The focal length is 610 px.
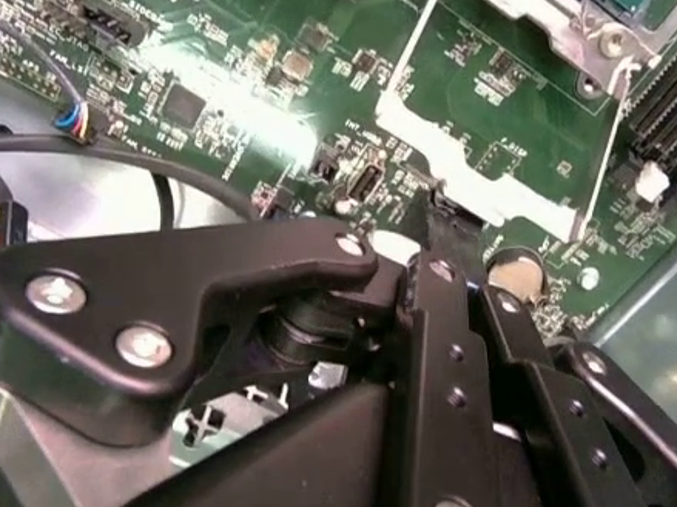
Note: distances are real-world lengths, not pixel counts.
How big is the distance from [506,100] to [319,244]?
102 millimetres

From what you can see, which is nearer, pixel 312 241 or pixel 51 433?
pixel 51 433

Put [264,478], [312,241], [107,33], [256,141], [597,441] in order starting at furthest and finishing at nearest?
[256,141]
[107,33]
[312,241]
[597,441]
[264,478]

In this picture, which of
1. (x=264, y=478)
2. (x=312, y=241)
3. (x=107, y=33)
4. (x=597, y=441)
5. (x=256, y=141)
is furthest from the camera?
(x=256, y=141)

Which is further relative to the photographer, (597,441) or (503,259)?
(503,259)

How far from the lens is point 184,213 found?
0.738 ft

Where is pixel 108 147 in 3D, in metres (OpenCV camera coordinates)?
(-0.070, -0.032, 0.193)

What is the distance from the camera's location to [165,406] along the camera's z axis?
7.0 centimetres

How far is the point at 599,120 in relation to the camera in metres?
0.185

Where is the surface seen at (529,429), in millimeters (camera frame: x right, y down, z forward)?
(30, 27, 92)

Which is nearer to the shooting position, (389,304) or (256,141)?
(389,304)

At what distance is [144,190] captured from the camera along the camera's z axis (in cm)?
22.2

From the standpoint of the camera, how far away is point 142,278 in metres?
0.082

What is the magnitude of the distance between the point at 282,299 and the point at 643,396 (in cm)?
7.1

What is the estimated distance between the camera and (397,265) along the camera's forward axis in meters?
0.132

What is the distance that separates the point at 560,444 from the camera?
0.083 meters

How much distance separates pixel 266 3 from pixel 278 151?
0.144 ft

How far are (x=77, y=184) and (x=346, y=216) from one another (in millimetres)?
96

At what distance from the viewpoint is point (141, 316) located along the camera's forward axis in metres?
0.076

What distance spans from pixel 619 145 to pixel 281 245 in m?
0.129

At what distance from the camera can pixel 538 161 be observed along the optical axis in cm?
19.2

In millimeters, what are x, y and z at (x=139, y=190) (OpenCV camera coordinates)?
(-70, -22, 222)

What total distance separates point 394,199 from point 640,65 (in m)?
0.085
